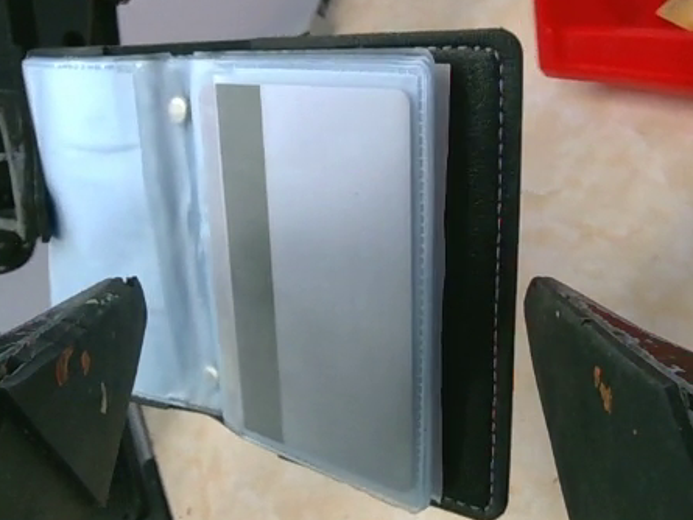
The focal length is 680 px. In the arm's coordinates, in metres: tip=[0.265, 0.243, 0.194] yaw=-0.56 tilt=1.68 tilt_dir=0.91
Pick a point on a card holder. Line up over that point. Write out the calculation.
Card holder: at (349, 365)
Spot straight below the gripper: (329, 291)
Gap right in the picture ≈ 0.000 m
Gap up in the picture ≈ -0.017 m
Picture right, in the arm's axes = (cos(yaw), sin(yaw)) = (cos(-0.56), sin(-0.56)) = (0.847, -0.531)
Picture up, in the arm's axes = (-sin(yaw), cos(yaw)) = (0.531, 0.847)
Move = gap right × picture right + gap up × picture up = 0.000 × (0.847, -0.531) + (-0.017) × (0.531, 0.847) = (-0.009, -0.014) m
Goal = tip + move = (0.265, 0.243) + (-0.009, -0.014) = (0.256, 0.229) m
Distance to move = √((-0.009)² + (-0.014)²) = 0.017 m
Already lined up (within 0.02 m)? 0.017 < 0.02, so yes
